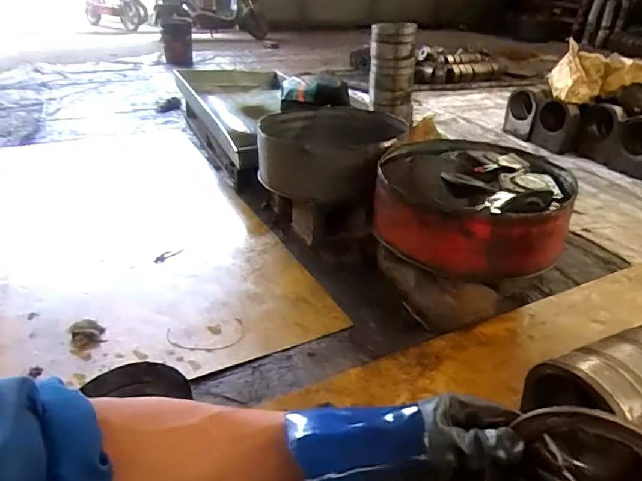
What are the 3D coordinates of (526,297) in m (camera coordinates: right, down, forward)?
(0.649, 0.182, 1.521)

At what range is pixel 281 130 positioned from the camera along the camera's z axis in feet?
6.20

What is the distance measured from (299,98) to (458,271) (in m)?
1.04

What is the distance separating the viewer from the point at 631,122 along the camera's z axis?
234.9cm

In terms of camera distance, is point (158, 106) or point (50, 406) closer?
point (50, 406)

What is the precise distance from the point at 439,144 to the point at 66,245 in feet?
4.28

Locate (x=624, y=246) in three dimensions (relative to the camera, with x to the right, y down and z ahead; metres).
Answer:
(1.130, 0.023, 1.788)

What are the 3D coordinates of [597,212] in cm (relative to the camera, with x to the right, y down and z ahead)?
(115.9, -11.7, 201.8)

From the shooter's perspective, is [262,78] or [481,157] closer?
[481,157]

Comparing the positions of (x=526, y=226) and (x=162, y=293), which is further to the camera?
(x=162, y=293)

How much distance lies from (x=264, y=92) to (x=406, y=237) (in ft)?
5.25

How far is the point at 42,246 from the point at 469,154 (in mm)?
1437

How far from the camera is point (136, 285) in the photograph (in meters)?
1.47

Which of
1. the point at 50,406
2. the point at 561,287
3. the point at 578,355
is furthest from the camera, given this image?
the point at 561,287

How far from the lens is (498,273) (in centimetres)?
126.4

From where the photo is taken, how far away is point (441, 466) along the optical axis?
1.277 ft

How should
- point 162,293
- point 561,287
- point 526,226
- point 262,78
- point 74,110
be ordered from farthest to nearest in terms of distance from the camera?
point 262,78
point 74,110
point 561,287
point 162,293
point 526,226

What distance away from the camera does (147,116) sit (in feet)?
7.93

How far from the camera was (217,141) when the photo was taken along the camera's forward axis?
210.7 cm

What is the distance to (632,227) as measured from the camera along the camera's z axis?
1.93m

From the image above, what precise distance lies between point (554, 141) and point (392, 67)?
3.918 feet

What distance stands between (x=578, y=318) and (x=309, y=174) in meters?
0.93

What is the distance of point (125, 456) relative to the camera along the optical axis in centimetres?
38.2
